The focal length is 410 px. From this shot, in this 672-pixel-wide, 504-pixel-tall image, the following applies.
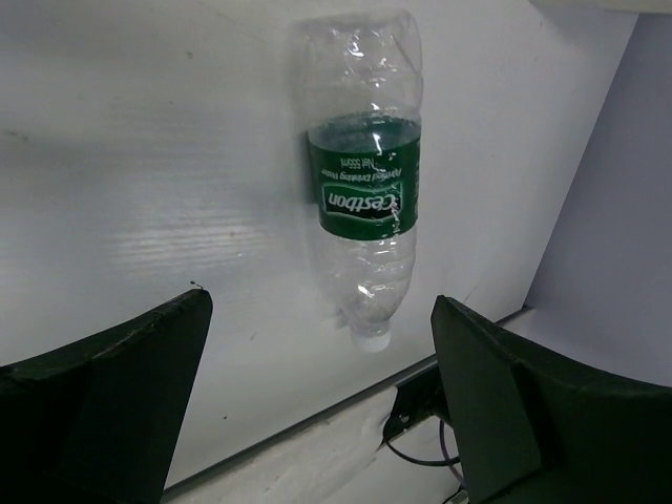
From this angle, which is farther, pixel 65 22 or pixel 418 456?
pixel 418 456

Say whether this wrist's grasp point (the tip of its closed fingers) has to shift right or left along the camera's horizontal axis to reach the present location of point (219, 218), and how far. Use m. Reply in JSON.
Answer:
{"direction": "left", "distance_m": 0.059}

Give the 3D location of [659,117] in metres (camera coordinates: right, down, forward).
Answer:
(0.448, -0.192, 0.564)

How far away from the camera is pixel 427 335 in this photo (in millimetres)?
481

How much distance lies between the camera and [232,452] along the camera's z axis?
320 millimetres

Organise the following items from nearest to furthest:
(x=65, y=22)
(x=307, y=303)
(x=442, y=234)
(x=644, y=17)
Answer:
1. (x=65, y=22)
2. (x=307, y=303)
3. (x=442, y=234)
4. (x=644, y=17)

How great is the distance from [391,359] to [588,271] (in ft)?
1.366

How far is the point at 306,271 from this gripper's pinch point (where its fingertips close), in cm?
14.6

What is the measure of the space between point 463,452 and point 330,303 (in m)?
0.222

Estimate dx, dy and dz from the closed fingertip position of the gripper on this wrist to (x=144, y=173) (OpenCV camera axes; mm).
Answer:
(-84, -55, 42)

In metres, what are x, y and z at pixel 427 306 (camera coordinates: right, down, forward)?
(0.100, 0.055, 0.451)

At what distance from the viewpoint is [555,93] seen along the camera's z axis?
46.1 centimetres

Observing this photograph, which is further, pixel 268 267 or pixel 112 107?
pixel 268 267

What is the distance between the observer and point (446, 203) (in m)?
0.391

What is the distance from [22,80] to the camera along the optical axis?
149 mm

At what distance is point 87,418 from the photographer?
0.078 metres

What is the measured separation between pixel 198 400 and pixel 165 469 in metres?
0.170

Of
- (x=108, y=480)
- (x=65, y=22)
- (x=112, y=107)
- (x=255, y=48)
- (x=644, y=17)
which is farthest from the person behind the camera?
(x=644, y=17)

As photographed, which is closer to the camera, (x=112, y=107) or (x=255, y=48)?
(x=112, y=107)

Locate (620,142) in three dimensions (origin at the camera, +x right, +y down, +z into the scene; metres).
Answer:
(0.417, -0.167, 0.599)

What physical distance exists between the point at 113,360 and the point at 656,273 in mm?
726

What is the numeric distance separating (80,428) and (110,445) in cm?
1.3

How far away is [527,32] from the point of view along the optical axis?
1.211 ft

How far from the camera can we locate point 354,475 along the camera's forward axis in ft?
1.599

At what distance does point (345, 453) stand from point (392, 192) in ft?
1.092

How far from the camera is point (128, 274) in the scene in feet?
0.675

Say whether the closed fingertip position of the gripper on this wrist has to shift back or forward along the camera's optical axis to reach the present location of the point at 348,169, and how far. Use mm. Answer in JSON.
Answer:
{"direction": "forward", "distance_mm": 68}
